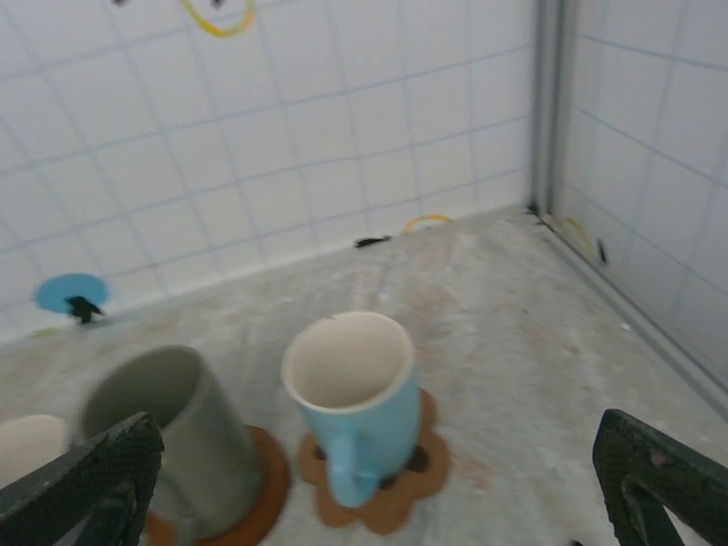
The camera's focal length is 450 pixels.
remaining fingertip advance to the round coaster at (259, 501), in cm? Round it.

~14 centimetres

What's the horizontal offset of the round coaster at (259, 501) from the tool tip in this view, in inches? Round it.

left by 3 inches

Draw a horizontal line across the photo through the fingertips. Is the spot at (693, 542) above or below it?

below

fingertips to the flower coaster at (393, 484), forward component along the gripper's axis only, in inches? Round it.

~6 inches

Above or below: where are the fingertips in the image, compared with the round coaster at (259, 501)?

above

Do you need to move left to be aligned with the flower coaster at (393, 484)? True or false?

false

